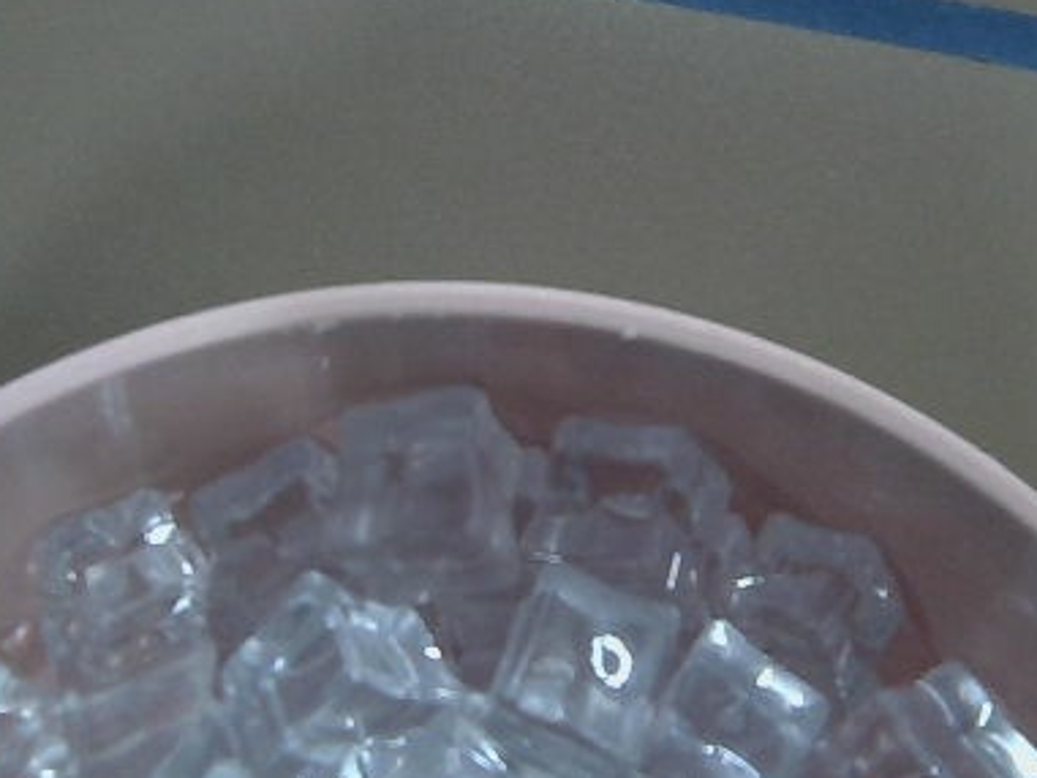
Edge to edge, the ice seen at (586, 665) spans 0.021 m.
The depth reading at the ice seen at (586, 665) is 0.171 m.
